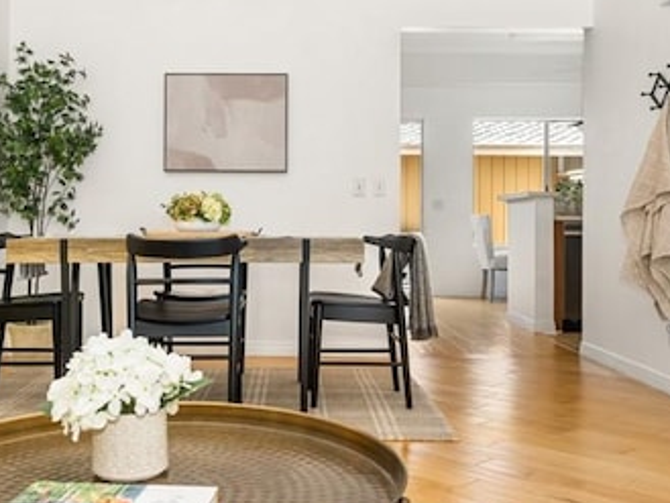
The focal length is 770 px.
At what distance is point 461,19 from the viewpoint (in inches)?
189

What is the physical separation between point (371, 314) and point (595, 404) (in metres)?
1.15

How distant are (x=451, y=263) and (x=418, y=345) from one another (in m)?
3.49

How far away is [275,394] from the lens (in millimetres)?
3693

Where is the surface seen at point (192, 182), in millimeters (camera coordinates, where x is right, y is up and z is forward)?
(-899, 437, 4750)

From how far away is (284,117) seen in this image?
474 centimetres

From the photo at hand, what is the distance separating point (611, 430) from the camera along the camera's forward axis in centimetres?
318

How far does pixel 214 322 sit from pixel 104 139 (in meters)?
2.16

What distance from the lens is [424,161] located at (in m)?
8.70

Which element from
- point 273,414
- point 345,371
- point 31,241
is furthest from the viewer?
point 345,371

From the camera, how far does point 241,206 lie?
479 cm

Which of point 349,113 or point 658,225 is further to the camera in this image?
point 349,113

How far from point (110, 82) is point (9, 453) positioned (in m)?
3.71

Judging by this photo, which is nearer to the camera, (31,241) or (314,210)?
(31,241)

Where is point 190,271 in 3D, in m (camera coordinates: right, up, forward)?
(-0.92, -0.13, 4.82)

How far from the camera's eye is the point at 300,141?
188 inches

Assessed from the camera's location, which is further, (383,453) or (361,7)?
(361,7)

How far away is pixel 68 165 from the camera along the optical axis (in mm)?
4408

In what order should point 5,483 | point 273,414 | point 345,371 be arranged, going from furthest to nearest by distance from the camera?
1. point 345,371
2. point 273,414
3. point 5,483

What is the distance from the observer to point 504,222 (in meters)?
10.1

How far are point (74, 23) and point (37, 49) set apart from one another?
0.28m

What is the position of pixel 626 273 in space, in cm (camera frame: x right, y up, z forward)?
(146, -11, 402)

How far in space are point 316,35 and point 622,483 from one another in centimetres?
321
